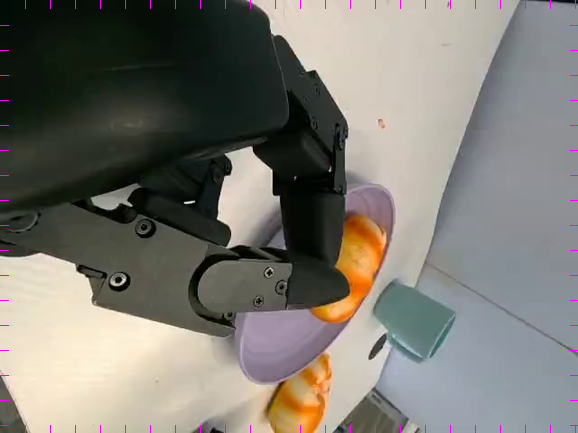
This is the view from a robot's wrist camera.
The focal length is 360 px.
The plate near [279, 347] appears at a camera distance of 36.0 cm.
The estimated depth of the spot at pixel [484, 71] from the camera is 47.9 cm.
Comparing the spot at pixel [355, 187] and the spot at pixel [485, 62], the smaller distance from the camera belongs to the spot at pixel [355, 187].
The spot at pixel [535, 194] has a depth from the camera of 49.2 cm.
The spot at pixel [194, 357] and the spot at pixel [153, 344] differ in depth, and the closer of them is the spot at pixel [153, 344].
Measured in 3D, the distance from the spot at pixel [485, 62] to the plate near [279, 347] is 44.6 cm.
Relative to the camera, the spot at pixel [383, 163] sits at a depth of 37.3 cm.
